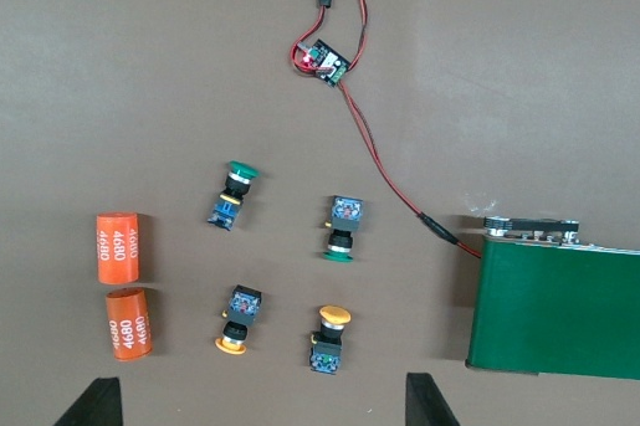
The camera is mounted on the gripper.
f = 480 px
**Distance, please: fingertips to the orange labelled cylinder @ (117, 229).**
445 mm.

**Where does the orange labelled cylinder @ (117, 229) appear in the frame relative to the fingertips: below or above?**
Above.

